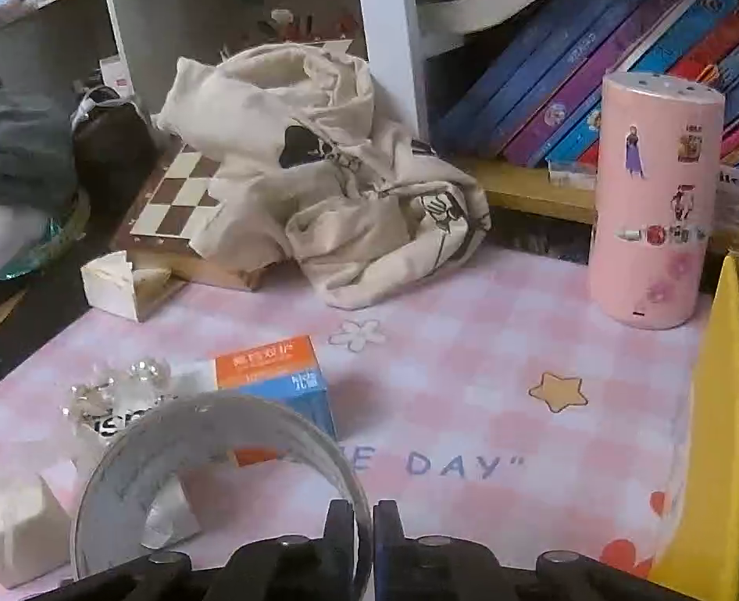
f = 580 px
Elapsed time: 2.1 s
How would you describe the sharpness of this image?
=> Somewhat soft and slightly blurry
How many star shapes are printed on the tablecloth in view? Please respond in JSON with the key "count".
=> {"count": 1}
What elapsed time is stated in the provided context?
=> The stated elapsed time is 2.1 seconds.
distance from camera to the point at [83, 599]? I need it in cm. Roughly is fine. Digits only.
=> 7
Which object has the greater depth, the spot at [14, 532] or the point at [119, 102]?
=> point at [119, 102]
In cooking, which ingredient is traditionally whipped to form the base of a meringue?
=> Egg whites
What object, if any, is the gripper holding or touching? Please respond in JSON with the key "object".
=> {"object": "roll of tape"}
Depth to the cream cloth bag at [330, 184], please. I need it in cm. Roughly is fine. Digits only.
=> 45
